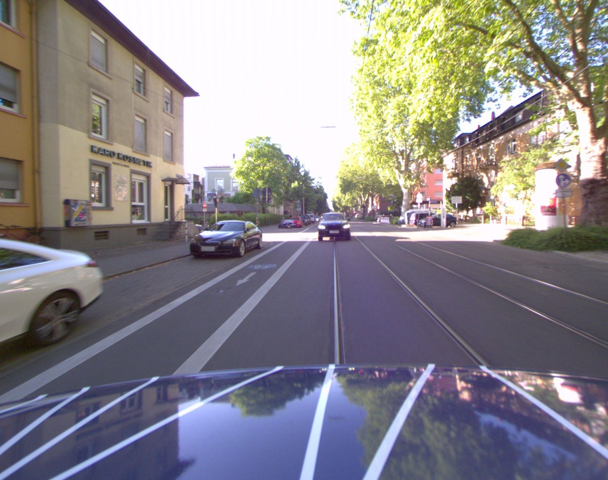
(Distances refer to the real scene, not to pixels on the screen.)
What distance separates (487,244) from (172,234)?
1702cm

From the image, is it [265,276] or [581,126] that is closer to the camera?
[265,276]

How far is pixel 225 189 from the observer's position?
2031 inches

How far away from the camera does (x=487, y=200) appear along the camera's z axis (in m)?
40.1

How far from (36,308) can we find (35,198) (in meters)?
10.1

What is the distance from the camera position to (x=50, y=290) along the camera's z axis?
413 centimetres

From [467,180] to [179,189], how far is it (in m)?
39.6

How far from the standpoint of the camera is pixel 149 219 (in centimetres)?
1685

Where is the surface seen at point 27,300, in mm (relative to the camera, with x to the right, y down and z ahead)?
(-3187, 676, 3837)

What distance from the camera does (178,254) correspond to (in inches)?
500

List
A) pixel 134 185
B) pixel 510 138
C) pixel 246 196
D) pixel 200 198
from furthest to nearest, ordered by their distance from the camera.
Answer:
pixel 200 198
pixel 246 196
pixel 510 138
pixel 134 185

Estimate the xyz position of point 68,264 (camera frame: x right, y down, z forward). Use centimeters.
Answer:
(-353, 34, 490)

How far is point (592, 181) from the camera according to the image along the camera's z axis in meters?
10.6

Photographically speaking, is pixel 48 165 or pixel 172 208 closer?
pixel 48 165

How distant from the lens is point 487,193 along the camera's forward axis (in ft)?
131

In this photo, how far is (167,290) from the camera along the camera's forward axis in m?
7.40

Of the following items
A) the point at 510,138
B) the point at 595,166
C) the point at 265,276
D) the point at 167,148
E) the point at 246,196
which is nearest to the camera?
the point at 265,276

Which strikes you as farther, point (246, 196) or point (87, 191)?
point (246, 196)

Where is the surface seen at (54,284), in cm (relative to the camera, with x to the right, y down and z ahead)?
(-317, 55, 419)

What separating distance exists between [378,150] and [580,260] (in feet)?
104

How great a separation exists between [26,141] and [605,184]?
21.7 m

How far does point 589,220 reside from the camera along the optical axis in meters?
10.9

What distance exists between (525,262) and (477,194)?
3614 centimetres
